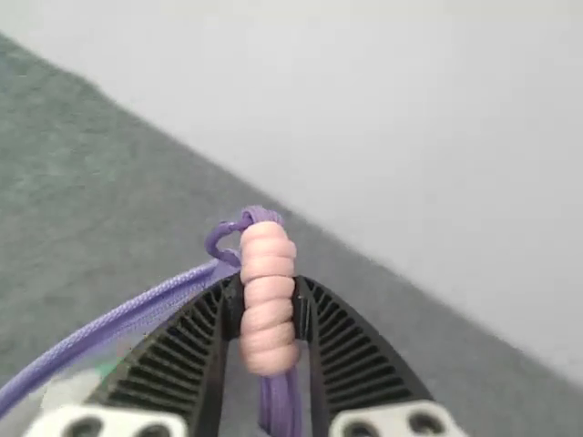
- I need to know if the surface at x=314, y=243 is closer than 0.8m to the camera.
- yes
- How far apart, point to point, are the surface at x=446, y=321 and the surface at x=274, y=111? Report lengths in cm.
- roughly 32.3cm
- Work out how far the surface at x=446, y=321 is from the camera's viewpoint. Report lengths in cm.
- Looks like 50.2cm.
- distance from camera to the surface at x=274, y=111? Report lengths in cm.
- It's roughly 41.2cm from the lens.
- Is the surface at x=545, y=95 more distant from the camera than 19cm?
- yes
